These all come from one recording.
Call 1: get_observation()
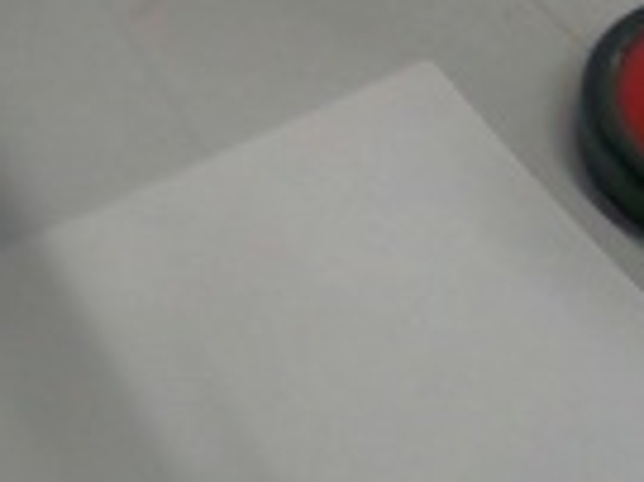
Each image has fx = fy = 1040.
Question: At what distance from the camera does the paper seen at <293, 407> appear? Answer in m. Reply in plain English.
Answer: It's roughly 0.211 meters from the lens.

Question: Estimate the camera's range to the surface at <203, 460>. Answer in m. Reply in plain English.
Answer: The depth is 0.205 meters.

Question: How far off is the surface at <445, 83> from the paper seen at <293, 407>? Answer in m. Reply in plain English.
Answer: My estimate is 0.089 meters.

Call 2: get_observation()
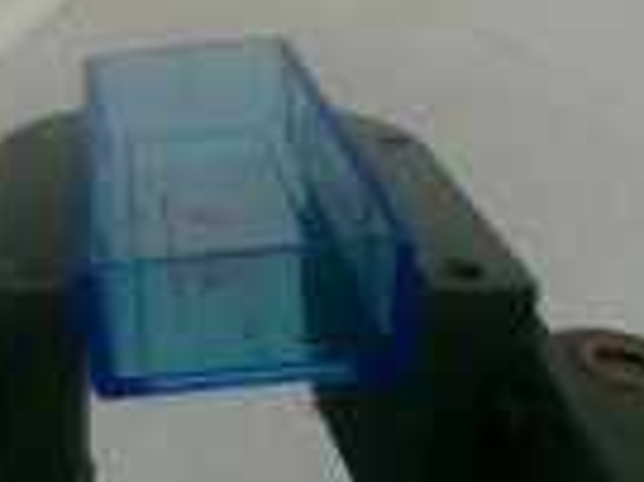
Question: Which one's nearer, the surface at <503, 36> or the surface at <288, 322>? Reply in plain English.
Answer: Pretty sure it's the surface at <288, 322>.

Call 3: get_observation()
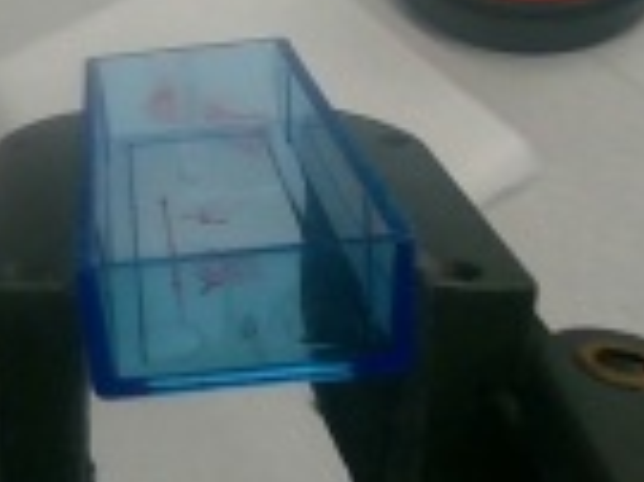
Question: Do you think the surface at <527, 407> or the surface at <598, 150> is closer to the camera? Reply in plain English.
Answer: The surface at <527, 407>, by the look of it.

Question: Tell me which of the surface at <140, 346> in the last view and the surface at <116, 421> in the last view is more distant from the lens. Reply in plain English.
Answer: The surface at <116, 421> in the last view is further away.

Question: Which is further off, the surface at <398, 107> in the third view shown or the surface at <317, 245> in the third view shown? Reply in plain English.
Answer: The surface at <398, 107> in the third view shown sits farther back.

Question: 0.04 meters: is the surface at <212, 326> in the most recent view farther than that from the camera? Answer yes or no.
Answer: yes

